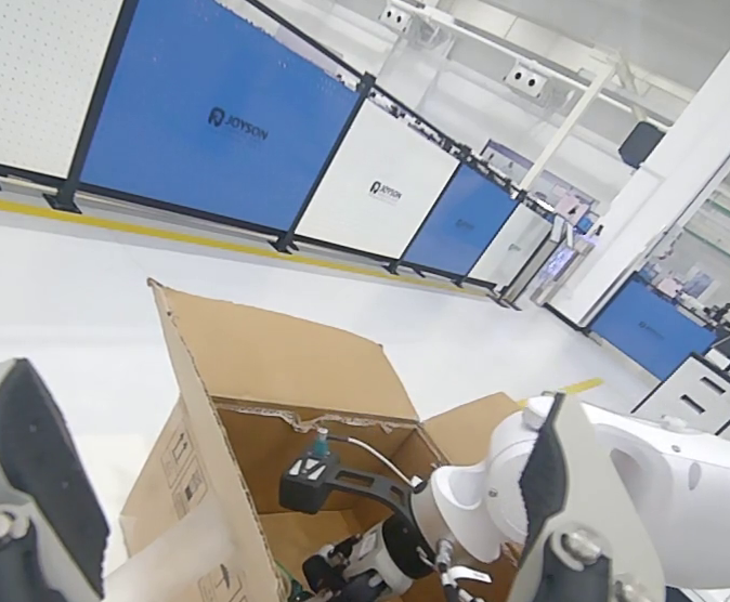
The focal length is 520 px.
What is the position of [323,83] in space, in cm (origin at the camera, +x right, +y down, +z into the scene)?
(-22.8, -114.7, 290.2)

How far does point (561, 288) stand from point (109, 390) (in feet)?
21.034

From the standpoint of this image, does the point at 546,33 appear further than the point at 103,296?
Yes

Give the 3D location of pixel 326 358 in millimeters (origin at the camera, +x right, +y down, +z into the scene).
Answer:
(-43, 66, 589)

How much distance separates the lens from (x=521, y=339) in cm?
512.6

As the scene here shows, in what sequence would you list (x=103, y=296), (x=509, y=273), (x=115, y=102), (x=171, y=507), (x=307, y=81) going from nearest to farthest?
(x=171, y=507) < (x=103, y=296) < (x=115, y=102) < (x=307, y=81) < (x=509, y=273)

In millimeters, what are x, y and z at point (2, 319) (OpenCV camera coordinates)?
(-1096, 45, 1435)

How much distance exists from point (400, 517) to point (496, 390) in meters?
3.195

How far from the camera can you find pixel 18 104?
6.332ft

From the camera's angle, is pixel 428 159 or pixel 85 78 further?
pixel 428 159

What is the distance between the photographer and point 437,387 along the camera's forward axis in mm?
2934

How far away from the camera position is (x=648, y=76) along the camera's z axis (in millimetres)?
7706

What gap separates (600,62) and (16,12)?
826.9cm

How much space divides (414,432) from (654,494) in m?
0.298

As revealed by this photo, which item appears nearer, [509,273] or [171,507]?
[171,507]

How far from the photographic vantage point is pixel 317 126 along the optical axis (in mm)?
3045

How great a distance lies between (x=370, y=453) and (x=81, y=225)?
2163mm

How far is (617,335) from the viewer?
23.647 ft

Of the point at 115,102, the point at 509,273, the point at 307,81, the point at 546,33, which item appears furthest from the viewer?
the point at 546,33

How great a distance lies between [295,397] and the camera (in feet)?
1.653

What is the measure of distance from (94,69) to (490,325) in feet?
12.333

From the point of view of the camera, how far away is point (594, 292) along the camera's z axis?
22.045 feet

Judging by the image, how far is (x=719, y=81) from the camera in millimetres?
5945
